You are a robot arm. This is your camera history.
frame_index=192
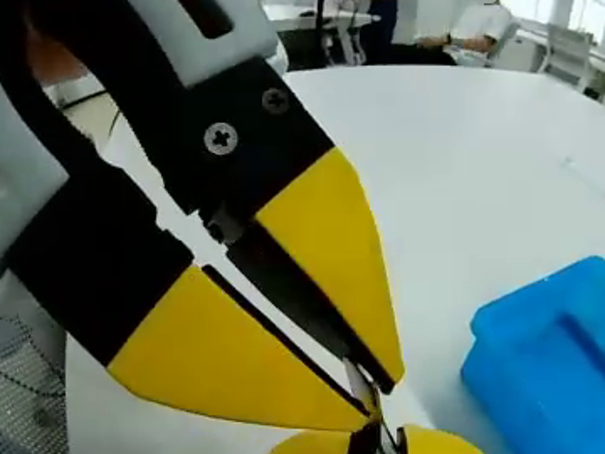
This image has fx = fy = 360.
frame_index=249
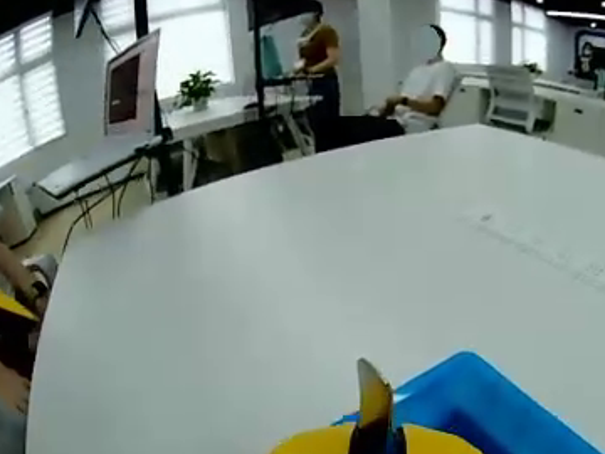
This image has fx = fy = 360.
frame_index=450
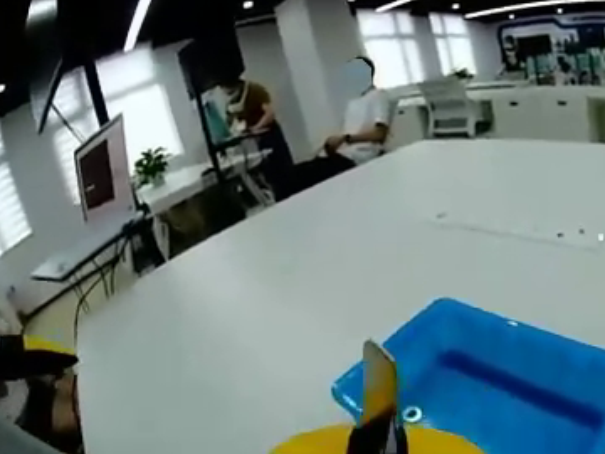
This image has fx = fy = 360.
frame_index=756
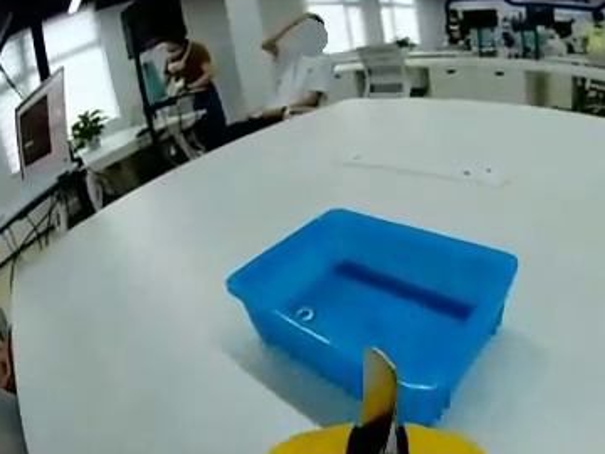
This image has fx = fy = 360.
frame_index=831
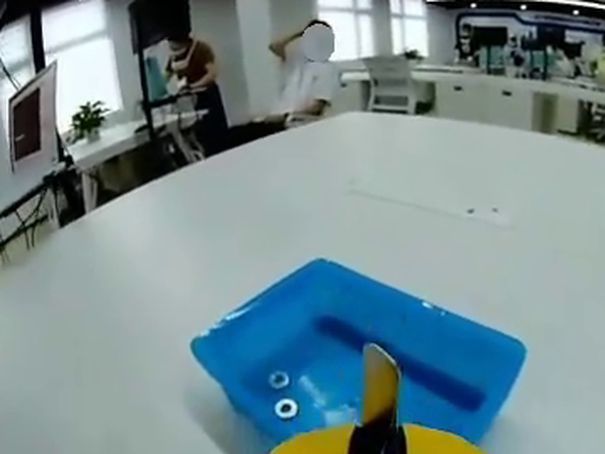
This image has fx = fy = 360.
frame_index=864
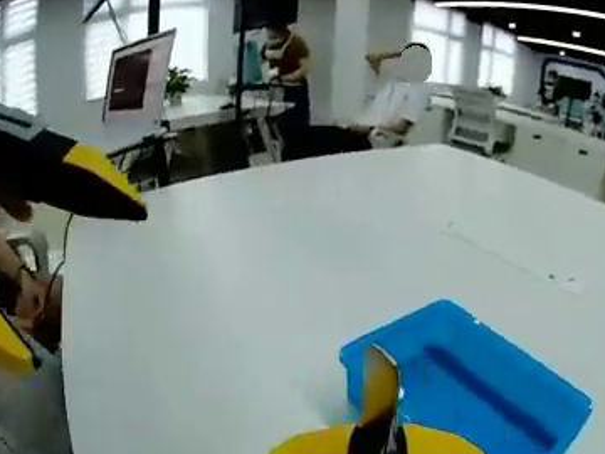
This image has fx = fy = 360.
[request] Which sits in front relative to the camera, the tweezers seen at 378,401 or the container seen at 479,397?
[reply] the tweezers
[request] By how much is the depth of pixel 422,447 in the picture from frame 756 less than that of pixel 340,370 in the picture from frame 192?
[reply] 10.8 cm
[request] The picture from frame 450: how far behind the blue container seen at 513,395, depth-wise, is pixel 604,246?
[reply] 10.9 cm
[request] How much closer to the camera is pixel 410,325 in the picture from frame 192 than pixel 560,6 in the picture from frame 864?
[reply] 253.6 cm
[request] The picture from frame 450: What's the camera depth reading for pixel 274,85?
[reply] 419.3 cm
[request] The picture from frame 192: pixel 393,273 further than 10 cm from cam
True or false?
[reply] true
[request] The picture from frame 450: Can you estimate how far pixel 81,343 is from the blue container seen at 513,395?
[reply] 64.6 cm
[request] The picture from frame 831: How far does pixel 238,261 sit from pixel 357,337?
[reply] 18.6 cm
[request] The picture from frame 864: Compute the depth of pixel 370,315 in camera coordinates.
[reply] 36.2 cm
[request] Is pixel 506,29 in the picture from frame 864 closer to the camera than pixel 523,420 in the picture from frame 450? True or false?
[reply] false
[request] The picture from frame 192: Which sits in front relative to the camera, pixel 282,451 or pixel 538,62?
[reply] pixel 282,451
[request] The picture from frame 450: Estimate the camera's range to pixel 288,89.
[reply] 427.0 cm
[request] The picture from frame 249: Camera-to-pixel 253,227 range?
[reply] 50.5 cm
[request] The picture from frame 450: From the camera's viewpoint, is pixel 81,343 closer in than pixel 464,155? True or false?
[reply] true
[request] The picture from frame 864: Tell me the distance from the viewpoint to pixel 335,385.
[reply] 28.0 cm
